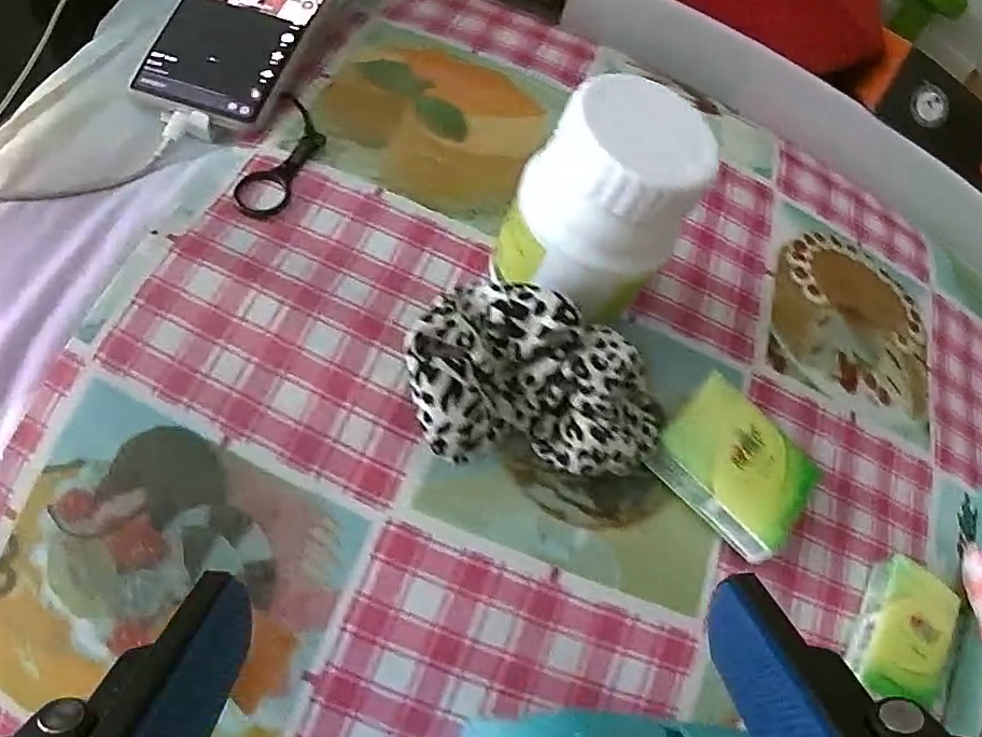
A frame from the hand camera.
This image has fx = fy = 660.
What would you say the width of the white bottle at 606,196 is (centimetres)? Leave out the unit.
5.3

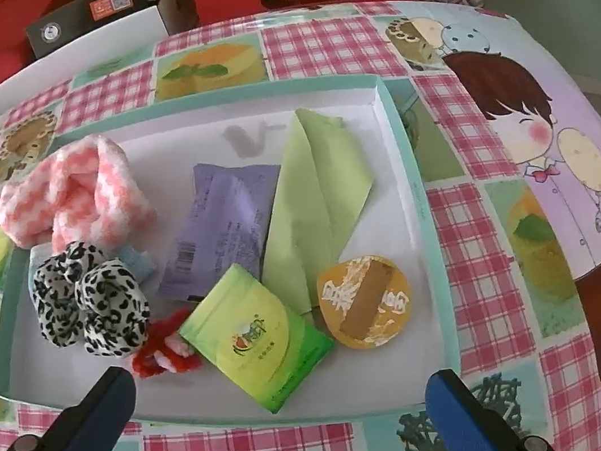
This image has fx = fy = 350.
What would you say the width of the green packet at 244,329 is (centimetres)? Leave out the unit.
6.1

